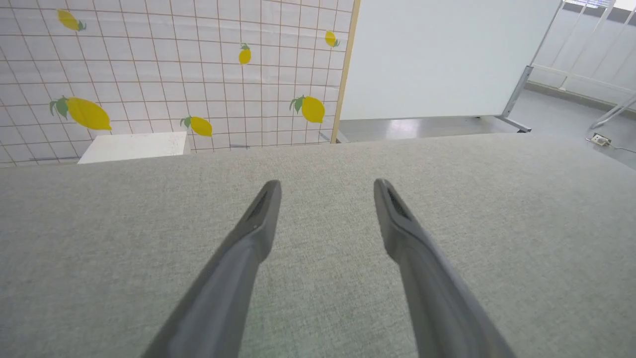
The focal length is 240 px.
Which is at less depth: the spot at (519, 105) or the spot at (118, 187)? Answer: the spot at (118, 187)
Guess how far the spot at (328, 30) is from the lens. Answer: around 0.651 m
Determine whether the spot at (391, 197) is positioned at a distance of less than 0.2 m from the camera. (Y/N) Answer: Y
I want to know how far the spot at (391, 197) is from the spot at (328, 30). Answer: around 0.677 m
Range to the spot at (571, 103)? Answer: around 2.118 m
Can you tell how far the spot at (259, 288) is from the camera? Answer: around 0.131 m
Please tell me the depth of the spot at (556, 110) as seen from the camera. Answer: around 1.850 m
